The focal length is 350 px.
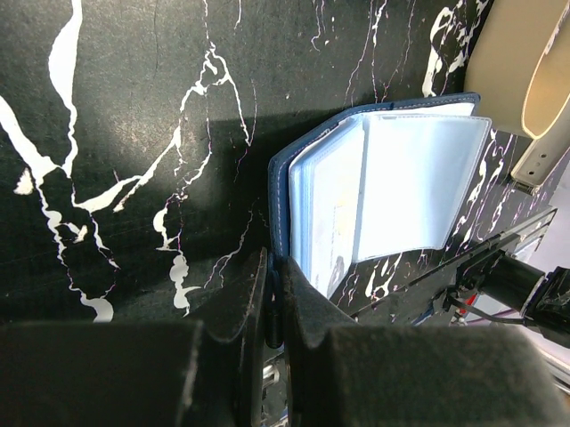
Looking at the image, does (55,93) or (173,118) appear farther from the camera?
(173,118)

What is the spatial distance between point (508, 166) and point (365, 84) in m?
0.292

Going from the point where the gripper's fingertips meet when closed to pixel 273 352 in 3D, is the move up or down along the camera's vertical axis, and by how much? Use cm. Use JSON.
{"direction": "down", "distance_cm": 6.9}

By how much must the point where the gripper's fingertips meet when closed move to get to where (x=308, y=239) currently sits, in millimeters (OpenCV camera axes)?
(15, -9, 1)

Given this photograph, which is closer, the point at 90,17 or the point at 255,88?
the point at 90,17

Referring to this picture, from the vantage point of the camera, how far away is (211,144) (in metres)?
0.134

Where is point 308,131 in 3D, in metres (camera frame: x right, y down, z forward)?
(0.014, -0.040, 0.164)

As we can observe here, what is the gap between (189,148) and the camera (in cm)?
12.9

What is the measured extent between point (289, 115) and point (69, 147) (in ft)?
0.285

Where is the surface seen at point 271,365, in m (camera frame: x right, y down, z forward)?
(-0.005, 0.100, 0.234)

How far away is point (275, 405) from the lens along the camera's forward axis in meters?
0.260

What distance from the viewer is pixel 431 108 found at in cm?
18.3

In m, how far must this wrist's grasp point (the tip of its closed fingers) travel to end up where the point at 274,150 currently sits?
0.048

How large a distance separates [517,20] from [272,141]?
17.2 cm

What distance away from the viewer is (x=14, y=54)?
0.087 meters

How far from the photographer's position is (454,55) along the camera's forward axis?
218 millimetres

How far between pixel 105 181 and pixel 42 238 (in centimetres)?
2.6

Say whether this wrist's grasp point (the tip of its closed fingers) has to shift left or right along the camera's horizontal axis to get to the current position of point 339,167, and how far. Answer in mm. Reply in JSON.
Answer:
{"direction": "right", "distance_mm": 29}

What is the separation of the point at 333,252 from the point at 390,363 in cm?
15.1

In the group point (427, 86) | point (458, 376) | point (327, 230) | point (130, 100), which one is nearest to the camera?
point (458, 376)

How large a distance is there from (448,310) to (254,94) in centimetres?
42.0

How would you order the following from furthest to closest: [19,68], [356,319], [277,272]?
[356,319] → [277,272] → [19,68]

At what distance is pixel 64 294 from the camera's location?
4.75 inches

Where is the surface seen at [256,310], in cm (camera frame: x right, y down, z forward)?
(-0.6, 2.4, 8.7)

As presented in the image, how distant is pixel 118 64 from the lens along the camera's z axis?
103 millimetres

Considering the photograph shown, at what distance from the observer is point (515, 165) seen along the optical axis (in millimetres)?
393

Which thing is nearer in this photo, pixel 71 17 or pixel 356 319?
pixel 71 17
